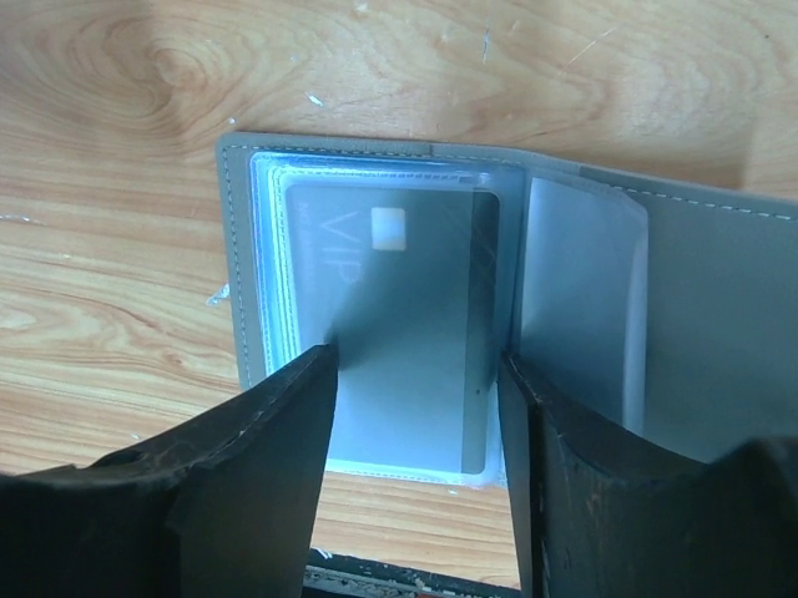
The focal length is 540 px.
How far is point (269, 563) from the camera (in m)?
0.091
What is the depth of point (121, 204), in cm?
16.1
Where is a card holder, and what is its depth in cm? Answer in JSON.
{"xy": [692, 298], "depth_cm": 10.9}
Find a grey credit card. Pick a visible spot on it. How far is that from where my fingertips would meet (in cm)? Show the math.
Where the fingertips would meet: at (414, 360), depth ≈ 14.9 cm
Grey credit card: at (392, 252), depth ≈ 13.4 cm
Forward = object depth - fingertip depth = 13.4 - 14.9 = -1.5 cm
Right of the fingertips ≈ -0.5 cm
Down from the fingertips ≈ -2.9 cm
Straight-line distance = sqrt(forward^2 + right^2 + down^2) = sqrt((-1.5)^2 + (-0.5)^2 + (-2.9)^2) = 3.3 cm
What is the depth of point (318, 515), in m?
0.195
